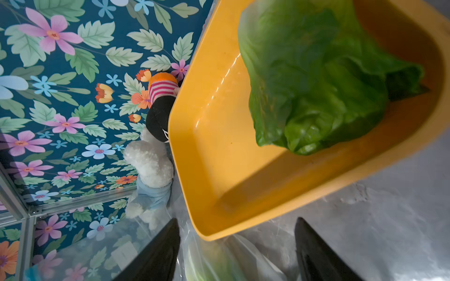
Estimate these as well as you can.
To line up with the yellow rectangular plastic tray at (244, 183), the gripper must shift right.
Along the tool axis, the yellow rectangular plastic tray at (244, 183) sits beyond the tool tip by 157 millimetres.
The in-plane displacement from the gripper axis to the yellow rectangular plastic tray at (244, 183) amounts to 20 millimetres to the right and 108 millimetres down.
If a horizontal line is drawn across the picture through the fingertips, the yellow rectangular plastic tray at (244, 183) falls above it.
